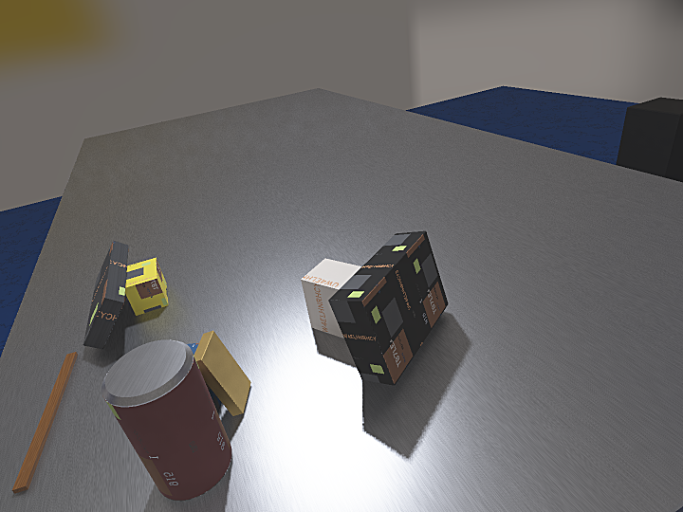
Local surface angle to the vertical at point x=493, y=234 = 90 degrees
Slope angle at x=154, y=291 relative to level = 90 degrees
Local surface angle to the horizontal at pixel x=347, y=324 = 90 degrees
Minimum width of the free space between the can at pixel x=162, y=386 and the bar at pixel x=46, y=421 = 4.7 inches
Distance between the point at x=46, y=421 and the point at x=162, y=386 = 9.6 inches
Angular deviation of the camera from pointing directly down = 60 degrees
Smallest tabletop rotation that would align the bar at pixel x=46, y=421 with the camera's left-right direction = 74 degrees
